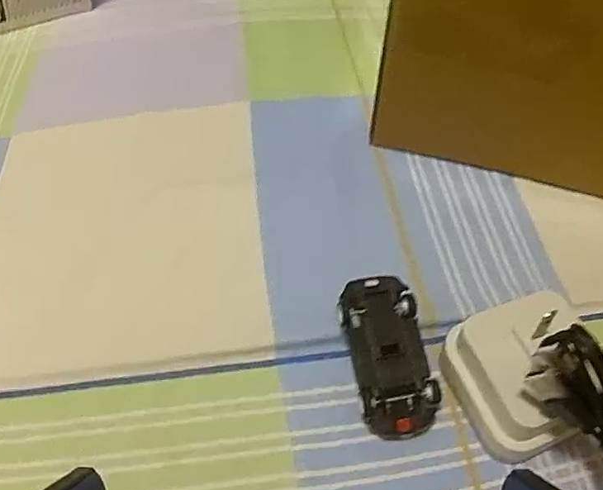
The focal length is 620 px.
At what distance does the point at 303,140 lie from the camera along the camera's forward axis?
34.0 centimetres

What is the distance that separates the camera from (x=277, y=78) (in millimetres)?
376

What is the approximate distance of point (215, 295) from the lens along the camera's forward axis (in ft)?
0.896

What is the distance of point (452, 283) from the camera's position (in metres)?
0.284

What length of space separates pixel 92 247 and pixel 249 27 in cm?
21.0

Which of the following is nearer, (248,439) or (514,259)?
(248,439)

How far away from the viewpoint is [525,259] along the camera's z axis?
297 mm

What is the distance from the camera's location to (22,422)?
0.229 meters

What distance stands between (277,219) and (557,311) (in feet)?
0.458

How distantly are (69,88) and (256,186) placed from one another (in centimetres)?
15.1

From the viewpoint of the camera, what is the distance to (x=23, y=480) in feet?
0.698

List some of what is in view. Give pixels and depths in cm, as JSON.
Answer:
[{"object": "small black toy car", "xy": [391, 356], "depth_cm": 24.0}, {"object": "checked-cloth bench", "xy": [125, 214], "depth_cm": 30.1}]

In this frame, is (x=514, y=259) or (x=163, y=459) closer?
(x=163, y=459)

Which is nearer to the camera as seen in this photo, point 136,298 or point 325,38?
point 136,298

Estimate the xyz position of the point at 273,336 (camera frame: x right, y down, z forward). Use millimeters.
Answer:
(-12, 39, 262)

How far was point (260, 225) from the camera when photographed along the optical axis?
11.81 inches

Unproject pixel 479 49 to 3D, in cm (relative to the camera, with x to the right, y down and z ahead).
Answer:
(8.4, -9.5, 27.6)

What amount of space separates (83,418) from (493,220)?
0.222 meters
